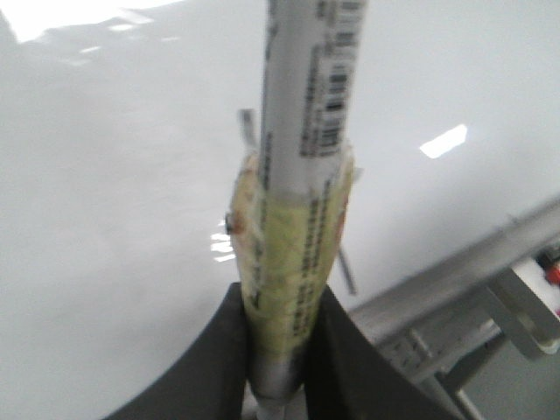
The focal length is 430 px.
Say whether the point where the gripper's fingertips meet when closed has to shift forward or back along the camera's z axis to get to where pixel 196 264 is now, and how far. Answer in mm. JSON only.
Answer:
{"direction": "forward", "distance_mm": 56}

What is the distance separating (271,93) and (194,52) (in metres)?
0.12

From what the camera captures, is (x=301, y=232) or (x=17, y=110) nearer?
(x=301, y=232)

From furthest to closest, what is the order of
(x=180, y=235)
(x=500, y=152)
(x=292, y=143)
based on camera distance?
(x=500, y=152) > (x=180, y=235) > (x=292, y=143)

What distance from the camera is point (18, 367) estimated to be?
5.85 inches

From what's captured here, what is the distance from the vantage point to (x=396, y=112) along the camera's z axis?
21.4 cm

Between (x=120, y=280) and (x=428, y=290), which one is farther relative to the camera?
(x=428, y=290)

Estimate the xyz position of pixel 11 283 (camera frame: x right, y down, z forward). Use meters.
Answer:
(-0.091, 0.031, 0.148)

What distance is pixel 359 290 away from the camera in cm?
20.0

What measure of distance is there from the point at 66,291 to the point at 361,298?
0.402ft

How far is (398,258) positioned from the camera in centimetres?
20.9

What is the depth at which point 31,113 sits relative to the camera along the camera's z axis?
0.499ft

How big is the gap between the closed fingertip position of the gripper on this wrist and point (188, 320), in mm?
67

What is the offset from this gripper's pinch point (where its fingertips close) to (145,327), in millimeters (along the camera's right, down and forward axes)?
(-51, 18, 48)

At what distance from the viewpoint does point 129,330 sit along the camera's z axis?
162 millimetres

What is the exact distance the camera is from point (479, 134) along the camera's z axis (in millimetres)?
236

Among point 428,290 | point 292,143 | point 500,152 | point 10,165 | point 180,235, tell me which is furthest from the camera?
point 500,152

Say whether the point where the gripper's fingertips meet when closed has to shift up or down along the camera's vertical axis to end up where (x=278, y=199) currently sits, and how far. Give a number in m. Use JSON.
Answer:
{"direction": "up", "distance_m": 0.032}

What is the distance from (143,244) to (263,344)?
0.281 ft

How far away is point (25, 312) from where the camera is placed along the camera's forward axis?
0.490 feet

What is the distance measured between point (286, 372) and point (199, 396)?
0.04 meters

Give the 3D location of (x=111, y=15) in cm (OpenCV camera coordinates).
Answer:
(-6.4, -6.7, 16.4)

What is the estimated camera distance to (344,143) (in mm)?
174

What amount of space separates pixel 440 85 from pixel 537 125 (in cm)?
7.8

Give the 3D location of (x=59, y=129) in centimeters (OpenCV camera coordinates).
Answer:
(-7.9, -2.3, 15.5)

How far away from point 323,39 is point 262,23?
5.39 inches

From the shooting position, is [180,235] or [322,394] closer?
[322,394]
